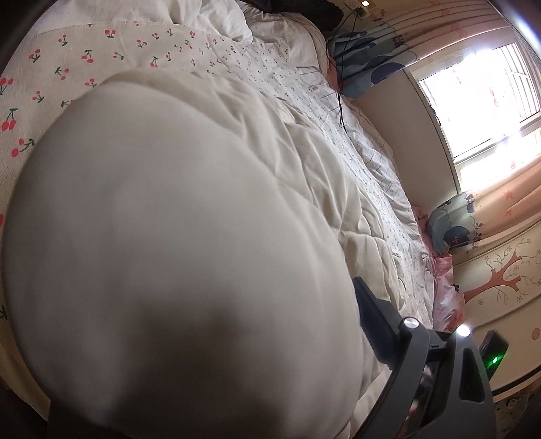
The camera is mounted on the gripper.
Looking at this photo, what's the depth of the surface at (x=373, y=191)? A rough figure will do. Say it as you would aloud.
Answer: Sixty-two centimetres.
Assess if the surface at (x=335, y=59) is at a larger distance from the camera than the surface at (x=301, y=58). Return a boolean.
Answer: True
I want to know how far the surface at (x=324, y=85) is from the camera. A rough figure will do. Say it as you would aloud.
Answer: Sixty-two centimetres.
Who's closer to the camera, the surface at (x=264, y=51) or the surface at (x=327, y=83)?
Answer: The surface at (x=264, y=51).
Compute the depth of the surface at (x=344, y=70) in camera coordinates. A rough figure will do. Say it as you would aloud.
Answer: Seventy-five centimetres.
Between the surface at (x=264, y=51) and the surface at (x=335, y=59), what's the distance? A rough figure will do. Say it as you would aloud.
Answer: Fifty-eight centimetres.
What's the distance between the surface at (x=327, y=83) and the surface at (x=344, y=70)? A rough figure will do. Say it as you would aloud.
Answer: Twenty-three centimetres.
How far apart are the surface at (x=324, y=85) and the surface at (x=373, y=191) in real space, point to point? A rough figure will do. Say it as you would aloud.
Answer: Forty-three centimetres.
